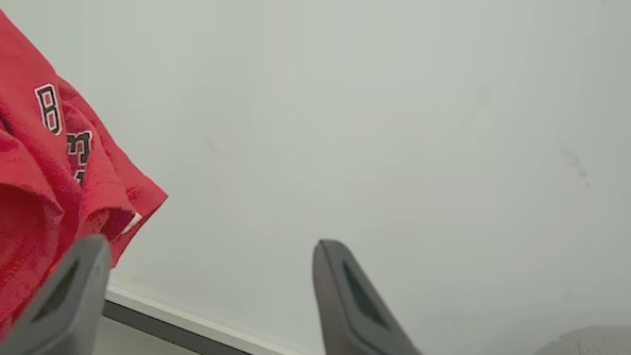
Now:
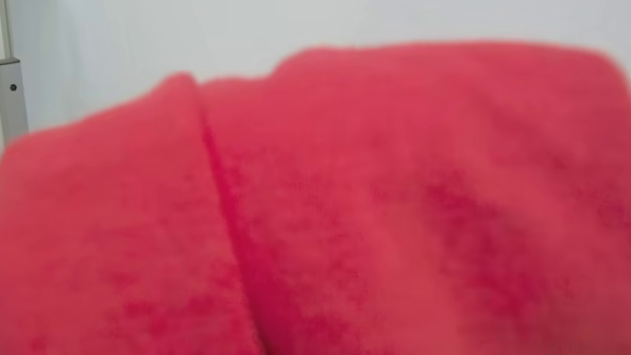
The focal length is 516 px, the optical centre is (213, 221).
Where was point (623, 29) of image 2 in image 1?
[387, 25]
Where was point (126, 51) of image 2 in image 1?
out of view
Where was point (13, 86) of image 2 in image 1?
out of view
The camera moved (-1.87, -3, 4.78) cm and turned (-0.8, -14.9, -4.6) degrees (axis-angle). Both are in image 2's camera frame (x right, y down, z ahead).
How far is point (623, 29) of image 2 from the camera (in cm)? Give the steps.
Same point in image 1: (387, 25)
Lens distortion: too large to triangulate
Depth ≈ 44.5 cm
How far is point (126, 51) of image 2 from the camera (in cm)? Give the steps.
Same point in image 1: out of view, so can't triangulate
Depth ≈ 91.4 cm
